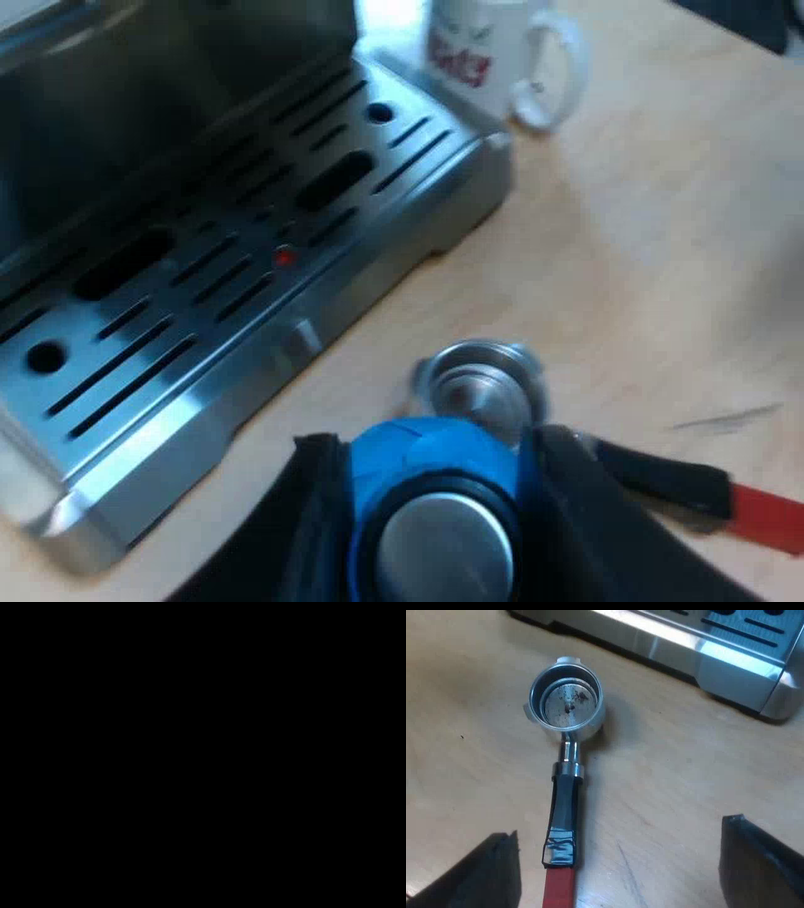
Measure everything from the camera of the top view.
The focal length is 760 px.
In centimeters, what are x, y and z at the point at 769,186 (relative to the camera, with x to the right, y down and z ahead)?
(23.8, -9.0, 51.2)

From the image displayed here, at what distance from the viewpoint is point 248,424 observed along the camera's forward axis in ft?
1.286

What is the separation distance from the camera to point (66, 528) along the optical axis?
1.008 feet

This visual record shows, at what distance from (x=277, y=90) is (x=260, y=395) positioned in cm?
19.0

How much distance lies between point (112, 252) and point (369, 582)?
322 mm

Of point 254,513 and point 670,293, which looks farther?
point 670,293

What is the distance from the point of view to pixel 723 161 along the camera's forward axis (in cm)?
52.3

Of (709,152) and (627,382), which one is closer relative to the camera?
(627,382)

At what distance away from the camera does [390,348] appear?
0.423m

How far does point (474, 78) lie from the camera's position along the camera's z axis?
0.493 meters

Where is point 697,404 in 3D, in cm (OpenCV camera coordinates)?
(15.5, 4.6, 41.5)

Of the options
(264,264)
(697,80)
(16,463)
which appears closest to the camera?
(16,463)

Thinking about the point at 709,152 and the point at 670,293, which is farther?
the point at 709,152

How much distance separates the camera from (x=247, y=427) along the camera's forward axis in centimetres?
39.1

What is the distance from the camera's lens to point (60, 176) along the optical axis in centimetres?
36.4

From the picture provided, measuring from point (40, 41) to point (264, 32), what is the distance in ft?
0.428

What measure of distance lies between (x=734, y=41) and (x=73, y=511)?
56.6 centimetres

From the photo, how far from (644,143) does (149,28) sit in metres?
0.331

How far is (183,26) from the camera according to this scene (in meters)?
0.370

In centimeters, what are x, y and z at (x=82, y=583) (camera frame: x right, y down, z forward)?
(-14.7, 11.8, 34.3)

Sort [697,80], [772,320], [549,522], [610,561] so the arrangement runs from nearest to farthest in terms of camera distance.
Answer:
[610,561], [549,522], [772,320], [697,80]

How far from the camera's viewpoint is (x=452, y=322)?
43.5cm

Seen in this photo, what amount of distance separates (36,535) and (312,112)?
264 mm
